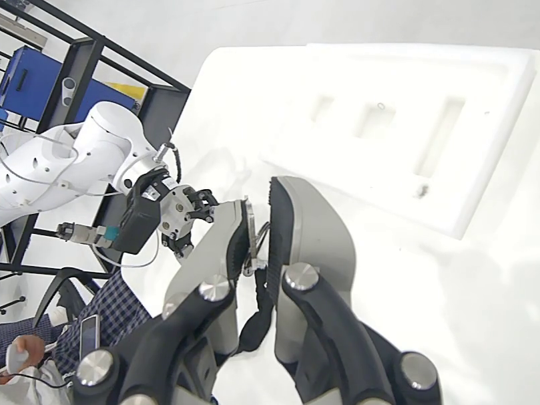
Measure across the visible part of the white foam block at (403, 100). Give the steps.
Actual size ≈ 20.7 cm
Endpoints: (363, 199), (426, 44)
Apparent size = √((426 − 363)² + (199 − 44)²) = 167 px
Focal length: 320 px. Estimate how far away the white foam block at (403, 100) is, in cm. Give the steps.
Distance from the camera = focal length × actual size ÷ apparent size = 320 × 20.7 ÷ 167 = 39.7 cm
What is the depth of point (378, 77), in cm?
42.5
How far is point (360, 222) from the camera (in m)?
0.429
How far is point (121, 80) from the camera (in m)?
2.596
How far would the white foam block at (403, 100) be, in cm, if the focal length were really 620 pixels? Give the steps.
Distance from the camera = focal length × actual size ÷ apparent size = 620 × 20.7 ÷ 167 = 76.9 cm
